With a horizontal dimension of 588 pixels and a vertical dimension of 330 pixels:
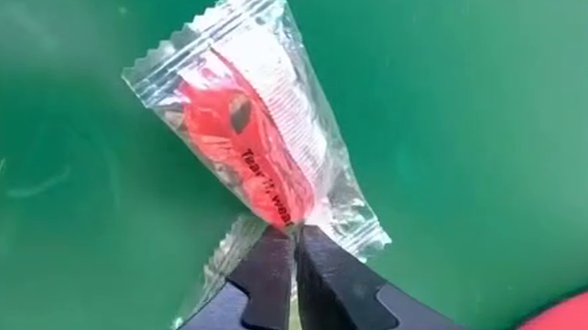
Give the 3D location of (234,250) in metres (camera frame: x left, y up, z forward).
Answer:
(0.016, -0.023, 0.118)

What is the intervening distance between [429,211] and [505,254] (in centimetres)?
3.2

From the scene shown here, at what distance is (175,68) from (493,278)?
0.116m

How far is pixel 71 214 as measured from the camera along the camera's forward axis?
4.19 inches

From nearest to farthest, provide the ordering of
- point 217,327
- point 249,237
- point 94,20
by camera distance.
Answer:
point 217,327, point 94,20, point 249,237

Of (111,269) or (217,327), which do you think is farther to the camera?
(111,269)

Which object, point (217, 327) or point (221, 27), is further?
point (221, 27)

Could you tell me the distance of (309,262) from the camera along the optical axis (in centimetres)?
8.6

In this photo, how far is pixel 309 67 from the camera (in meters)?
0.108

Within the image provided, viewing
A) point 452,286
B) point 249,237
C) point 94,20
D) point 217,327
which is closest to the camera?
point 217,327

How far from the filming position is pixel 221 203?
0.375 feet

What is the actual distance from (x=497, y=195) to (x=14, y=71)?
13.2cm

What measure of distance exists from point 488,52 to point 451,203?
0.139 feet

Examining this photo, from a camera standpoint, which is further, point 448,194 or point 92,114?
point 448,194

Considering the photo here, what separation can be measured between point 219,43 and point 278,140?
0.026 metres

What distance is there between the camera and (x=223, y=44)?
0.099m

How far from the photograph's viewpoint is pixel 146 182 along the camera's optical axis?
0.354ft

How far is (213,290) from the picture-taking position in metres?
0.121

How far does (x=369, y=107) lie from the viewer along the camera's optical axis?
115 millimetres

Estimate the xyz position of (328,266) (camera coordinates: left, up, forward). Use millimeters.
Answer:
(-6, -19, 81)

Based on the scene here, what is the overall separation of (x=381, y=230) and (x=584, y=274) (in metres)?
0.077

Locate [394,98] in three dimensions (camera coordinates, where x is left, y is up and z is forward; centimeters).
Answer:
(-2.6, 1.7, 11.6)

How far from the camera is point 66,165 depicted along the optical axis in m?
0.102
